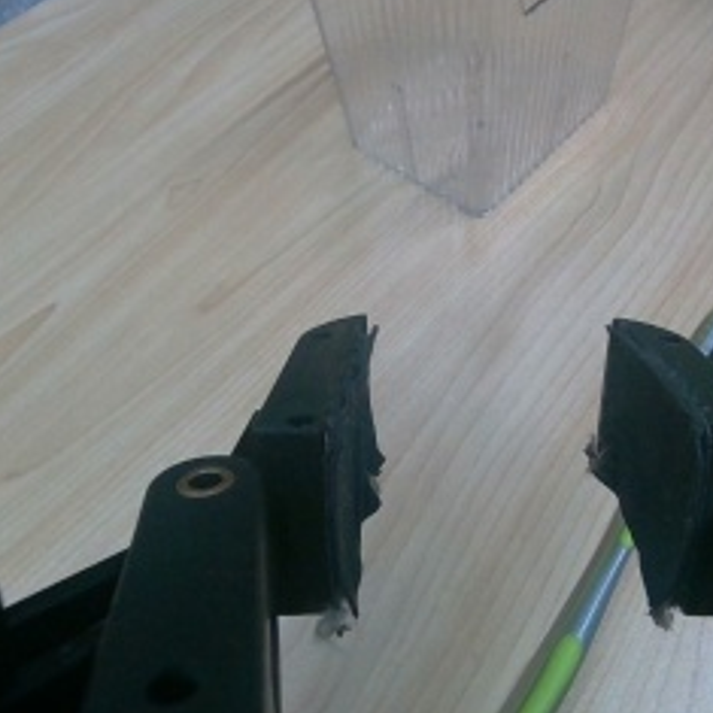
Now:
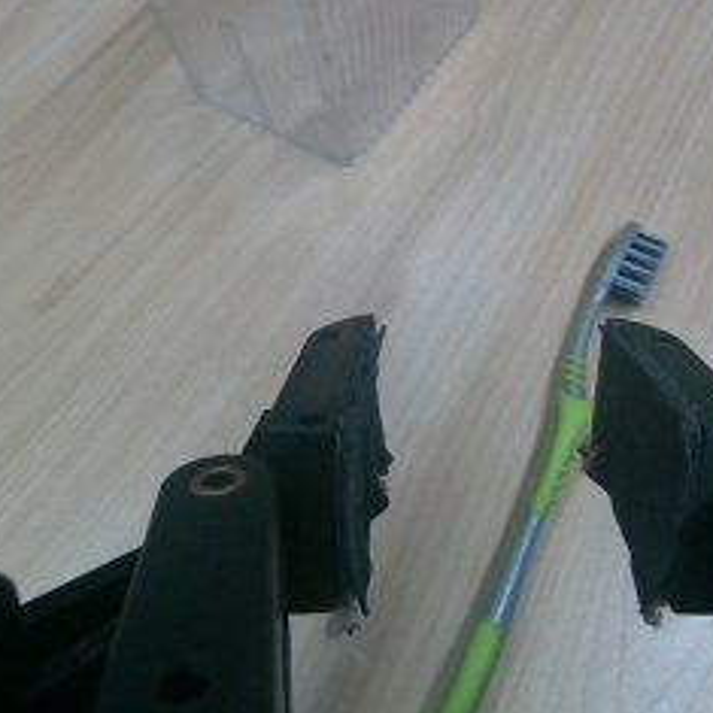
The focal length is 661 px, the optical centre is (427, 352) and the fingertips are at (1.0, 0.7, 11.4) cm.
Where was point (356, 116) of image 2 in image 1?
[490, 175]
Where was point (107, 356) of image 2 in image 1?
[253, 357]
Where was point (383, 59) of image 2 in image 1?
[519, 127]
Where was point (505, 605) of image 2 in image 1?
[588, 624]
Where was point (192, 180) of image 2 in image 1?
[340, 215]
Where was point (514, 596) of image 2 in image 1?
[597, 617]
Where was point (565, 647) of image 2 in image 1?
[639, 674]
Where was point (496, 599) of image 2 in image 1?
[580, 617]
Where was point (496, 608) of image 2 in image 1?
[579, 626]
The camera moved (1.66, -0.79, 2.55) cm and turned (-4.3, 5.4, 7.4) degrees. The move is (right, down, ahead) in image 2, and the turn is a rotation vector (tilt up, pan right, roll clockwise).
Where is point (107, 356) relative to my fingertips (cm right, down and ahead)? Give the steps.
Match in image 1: (253, 357)
Lens distortion: small
Corrected for the turn = (253, 357) rotated by (4.3, -5.4, -7.4) degrees = (183, 334)
Shift in x = 183 - 107 = 76 px
Pixels from centre = 183 - 427 = -244 px
Depth = (focal length * move right - pixels from centre * move ahead) / shift = (661 * 1.66 - (-244) * 2.55) / 76 = (1097.26 - (-622.2)) / 76 = 1719.46 / 76 = 22.6 cm
Right of the camera = (x - centre x) * depth / focal length = (107 - 427) * 22.6 / 661 = -10.9 cm
Down from the camera = (y - centre y) * depth / focal length = (356 - 352) * 22.6 / 661 = 0.1 cm
Offset = (right, down, depth) - fingertips = (-10.9, 0.1, 22.6) - (1.0, 0.7, 11.4) = (-11.9, -0.6, 11.2) cm
Is that point where the fingertips would close? no
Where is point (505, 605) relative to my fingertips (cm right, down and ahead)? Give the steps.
Match in image 1: (588, 624)
Lens distortion: small
Corrected for the turn = (588, 624) rotated by (4.3, -5.4, -7.4) degrees = (549, 545)
Shift in y = 545 - 605 = -60 px
Pixels from centre = 545 - 352 = 193 px
Depth = (focal length * move down - pixels from centre * move ahead) / shift = (661 * (-0.79) - 193 * 2.55) / (-60) = (-522.19 - 492.15) / (-60) = -1014.34 / (-60) = 16.9 cm
Right of the camera = (x - centre x) * depth / focal length = (505 - 427) * 16.9 / 661 = 2.0 cm
Down from the camera = (y - centre y) * depth / focal length = (605 - 352) * 16.9 / 661 = 6.5 cm
Offset = (right, down, depth) - fingertips = (2.0, 6.5, 16.9) - (1.0, 0.7, 11.4) = (1.0, 5.8, 5.5) cm
Is that point where the fingertips would close? no
